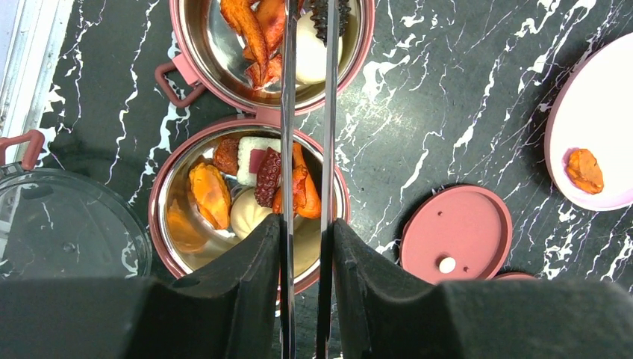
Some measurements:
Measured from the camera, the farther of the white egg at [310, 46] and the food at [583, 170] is the food.
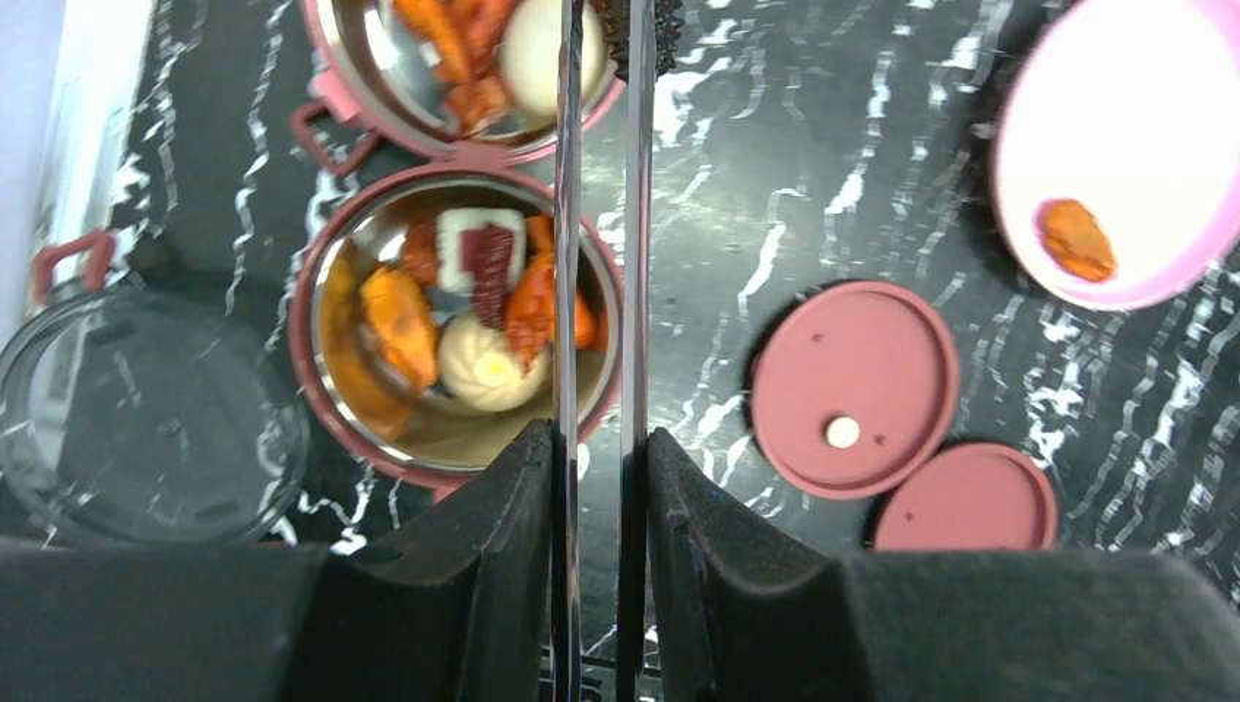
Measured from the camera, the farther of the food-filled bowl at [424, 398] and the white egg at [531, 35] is the food-filled bowl.
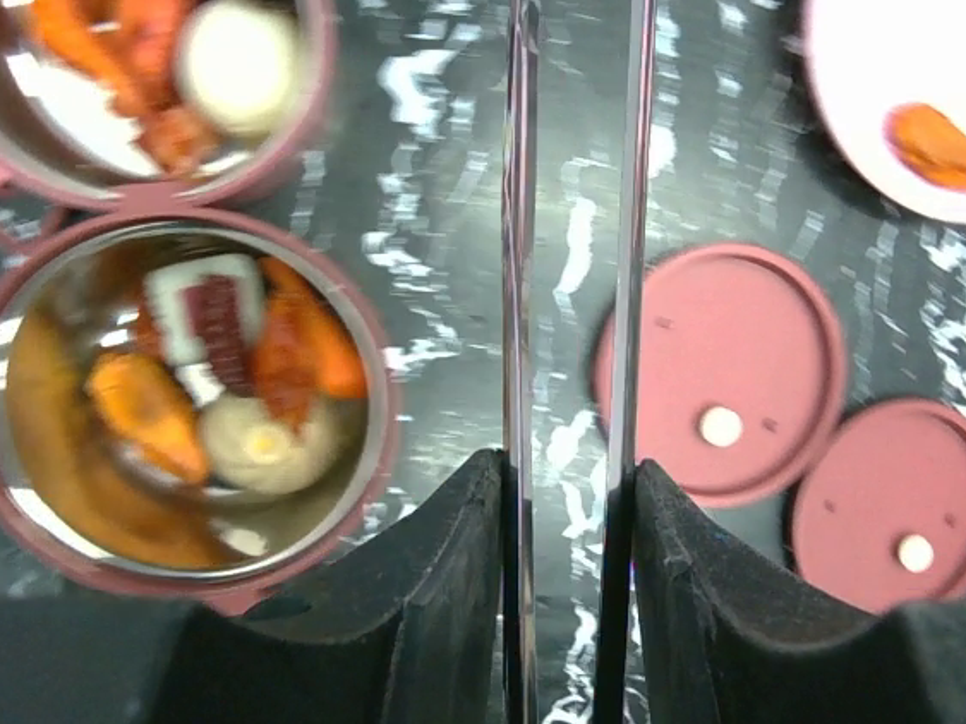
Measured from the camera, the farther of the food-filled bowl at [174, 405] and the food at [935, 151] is the food.
